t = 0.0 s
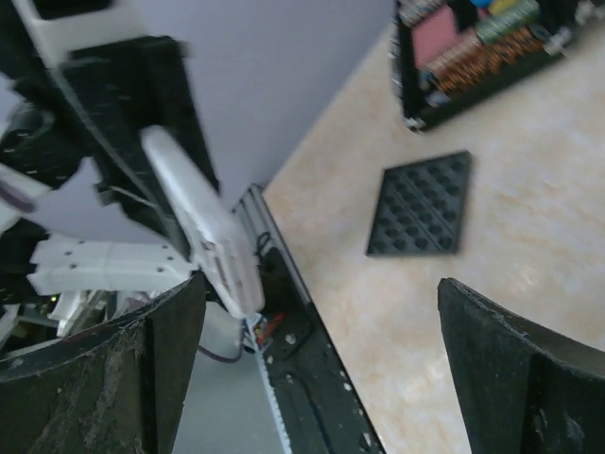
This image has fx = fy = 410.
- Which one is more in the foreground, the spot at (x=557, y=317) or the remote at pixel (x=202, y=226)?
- The remote at pixel (x=202, y=226)
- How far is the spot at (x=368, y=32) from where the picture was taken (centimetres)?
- 76.2 centimetres
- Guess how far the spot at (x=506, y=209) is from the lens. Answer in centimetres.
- 41.2 centimetres
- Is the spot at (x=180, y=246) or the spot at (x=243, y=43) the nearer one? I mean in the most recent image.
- The spot at (x=180, y=246)
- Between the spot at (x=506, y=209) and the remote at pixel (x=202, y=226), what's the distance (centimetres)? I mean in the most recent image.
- 35.0 centimetres
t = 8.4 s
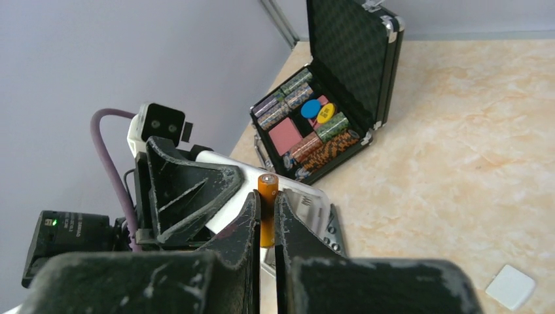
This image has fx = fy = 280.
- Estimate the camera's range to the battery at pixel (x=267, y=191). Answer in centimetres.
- 13.3 centimetres
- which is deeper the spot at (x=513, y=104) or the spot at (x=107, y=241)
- The spot at (x=513, y=104)
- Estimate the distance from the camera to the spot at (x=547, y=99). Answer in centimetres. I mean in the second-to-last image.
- 42.3 centimetres
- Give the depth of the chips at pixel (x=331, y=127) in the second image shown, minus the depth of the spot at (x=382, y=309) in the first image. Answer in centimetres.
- 9.8 centimetres
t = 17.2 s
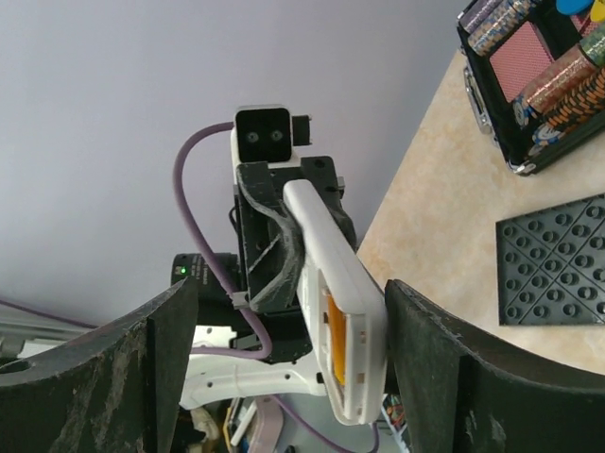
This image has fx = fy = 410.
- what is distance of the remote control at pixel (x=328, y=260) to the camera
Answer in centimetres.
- 14.9 centimetres
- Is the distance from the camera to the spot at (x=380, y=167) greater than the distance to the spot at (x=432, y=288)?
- Yes
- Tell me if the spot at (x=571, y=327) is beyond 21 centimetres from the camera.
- Yes
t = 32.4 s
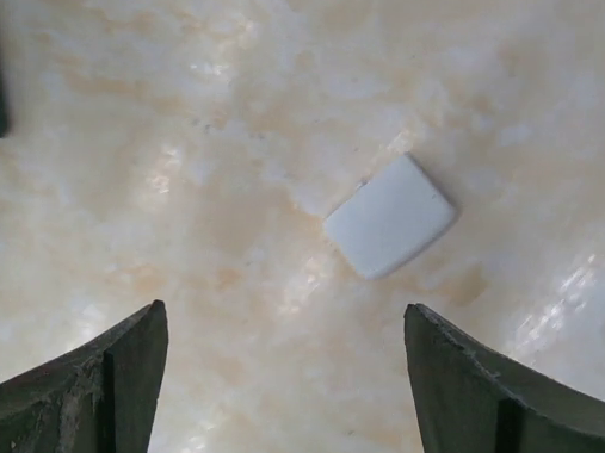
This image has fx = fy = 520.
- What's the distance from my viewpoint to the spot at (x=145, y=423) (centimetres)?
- 12.4 centimetres
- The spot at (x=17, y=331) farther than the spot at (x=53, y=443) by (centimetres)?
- 23.2 centimetres
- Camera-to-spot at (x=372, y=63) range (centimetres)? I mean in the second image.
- 47.8 centimetres
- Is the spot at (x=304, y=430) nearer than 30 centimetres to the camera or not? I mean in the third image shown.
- No
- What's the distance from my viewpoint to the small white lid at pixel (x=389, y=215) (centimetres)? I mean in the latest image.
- 22.6 centimetres
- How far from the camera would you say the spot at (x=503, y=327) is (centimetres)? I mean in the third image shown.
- 46.6 centimetres
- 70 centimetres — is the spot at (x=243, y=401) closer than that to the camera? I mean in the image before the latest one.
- No
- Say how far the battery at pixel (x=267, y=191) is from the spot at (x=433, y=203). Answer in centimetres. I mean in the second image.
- 42.3 centimetres
